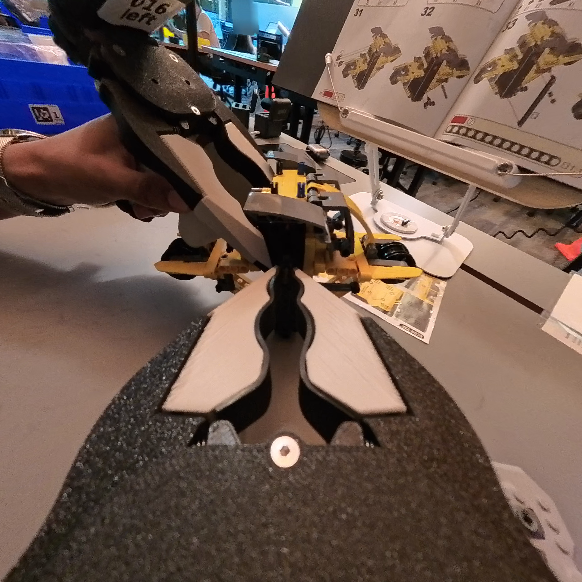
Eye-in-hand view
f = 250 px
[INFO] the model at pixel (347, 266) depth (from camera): 177 mm
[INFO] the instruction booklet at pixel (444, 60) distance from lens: 253 mm
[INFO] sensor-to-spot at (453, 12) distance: 244 mm
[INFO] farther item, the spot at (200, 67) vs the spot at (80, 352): The spot at (200, 67)
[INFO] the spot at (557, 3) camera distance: 202 mm
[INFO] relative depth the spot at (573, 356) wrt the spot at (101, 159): 107 mm
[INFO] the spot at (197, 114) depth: 164 mm
